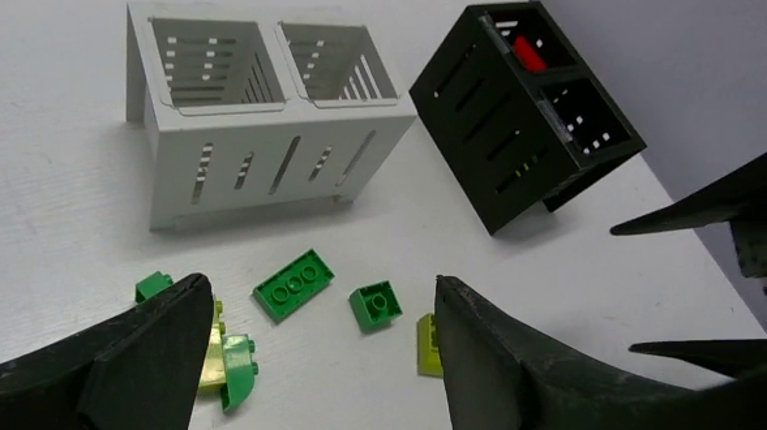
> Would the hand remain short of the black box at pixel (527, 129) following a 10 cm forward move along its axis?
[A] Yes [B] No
A
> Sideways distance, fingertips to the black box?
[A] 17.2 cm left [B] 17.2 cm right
B
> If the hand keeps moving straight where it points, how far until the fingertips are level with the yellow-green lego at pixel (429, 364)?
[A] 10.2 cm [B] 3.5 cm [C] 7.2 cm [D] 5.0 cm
A
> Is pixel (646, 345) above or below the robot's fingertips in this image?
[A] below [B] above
A
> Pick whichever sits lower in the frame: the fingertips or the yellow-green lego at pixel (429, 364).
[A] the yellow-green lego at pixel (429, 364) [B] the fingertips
A
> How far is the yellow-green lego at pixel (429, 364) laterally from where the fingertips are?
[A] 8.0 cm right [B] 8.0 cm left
A
